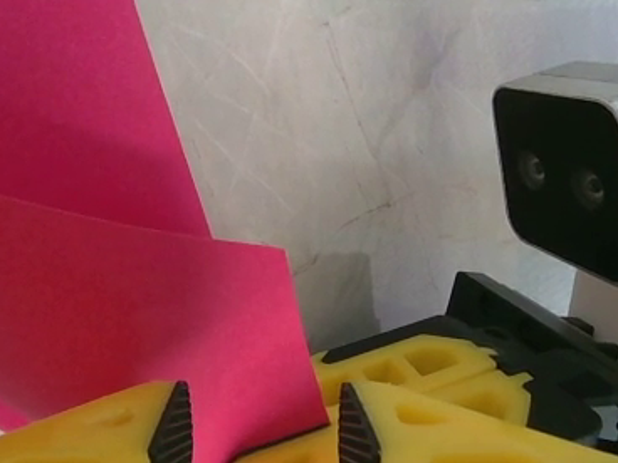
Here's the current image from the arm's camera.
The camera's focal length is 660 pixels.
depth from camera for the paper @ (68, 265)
It's roughly 4.0 inches from the lens.
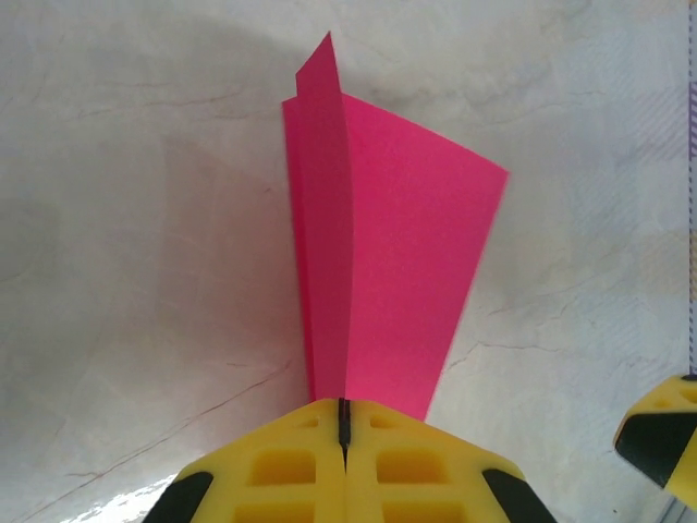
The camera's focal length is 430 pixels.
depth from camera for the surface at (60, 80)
It's roughly 4.0 inches from the lens.
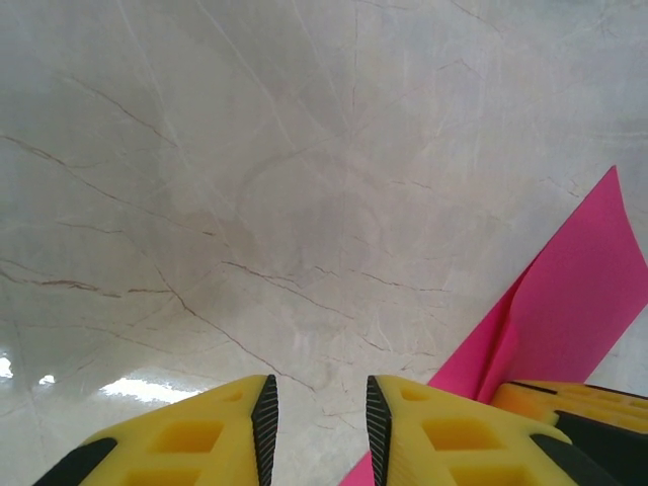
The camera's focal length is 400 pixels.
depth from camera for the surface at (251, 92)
It's roughly 3.9 inches from the lens.
